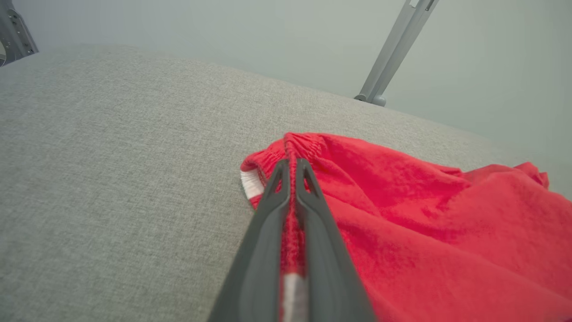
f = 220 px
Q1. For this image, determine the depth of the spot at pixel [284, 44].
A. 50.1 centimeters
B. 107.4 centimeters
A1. A.

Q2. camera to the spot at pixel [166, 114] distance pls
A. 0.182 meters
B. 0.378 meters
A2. A.

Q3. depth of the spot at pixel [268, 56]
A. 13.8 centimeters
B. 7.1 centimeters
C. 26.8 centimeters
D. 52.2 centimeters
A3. D.

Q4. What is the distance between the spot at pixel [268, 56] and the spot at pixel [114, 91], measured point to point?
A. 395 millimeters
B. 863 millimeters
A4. A.

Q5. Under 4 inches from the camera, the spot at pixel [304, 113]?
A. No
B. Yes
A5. A.

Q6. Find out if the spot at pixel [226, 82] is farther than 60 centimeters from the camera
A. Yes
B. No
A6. B.

